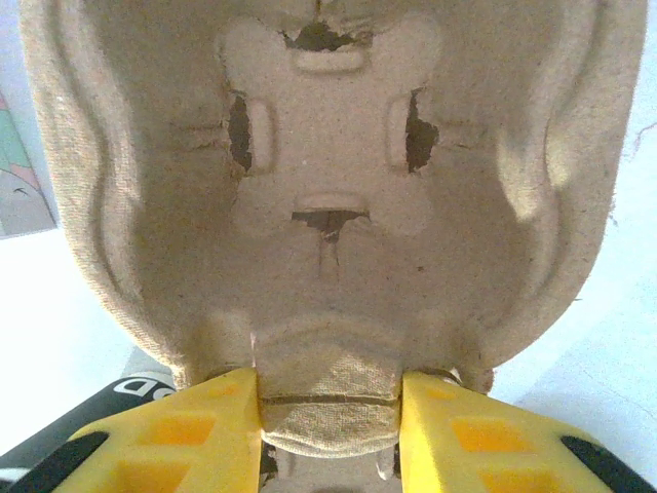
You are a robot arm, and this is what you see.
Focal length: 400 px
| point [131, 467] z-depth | 5.9 centimeters |
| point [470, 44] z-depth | 8.4 centimeters |
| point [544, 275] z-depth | 8.2 centimeters |
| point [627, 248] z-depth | 20.1 centimeters |
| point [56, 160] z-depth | 7.2 centimeters |
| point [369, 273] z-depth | 9.5 centimeters |
